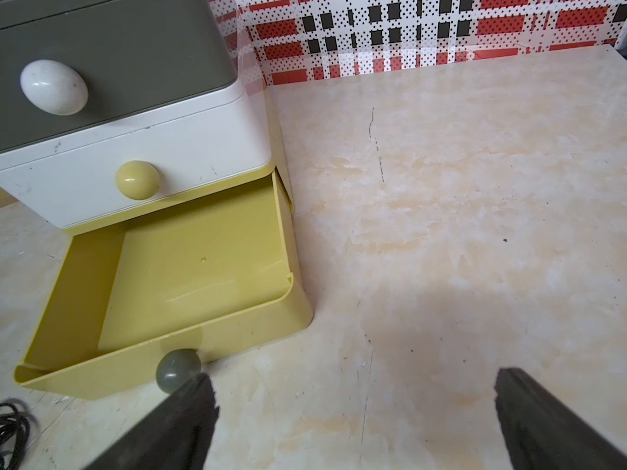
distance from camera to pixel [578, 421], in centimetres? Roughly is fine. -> Roughly 7 cm from the viewpoint.
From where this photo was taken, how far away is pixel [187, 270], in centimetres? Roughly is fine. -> I'd say 33 cm.
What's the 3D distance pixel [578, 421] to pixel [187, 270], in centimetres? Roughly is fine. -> I get 32 cm.
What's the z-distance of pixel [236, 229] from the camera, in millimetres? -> About 343 mm.
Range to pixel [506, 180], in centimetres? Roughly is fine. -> 30 cm, roughly.
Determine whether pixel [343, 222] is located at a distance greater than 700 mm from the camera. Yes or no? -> No
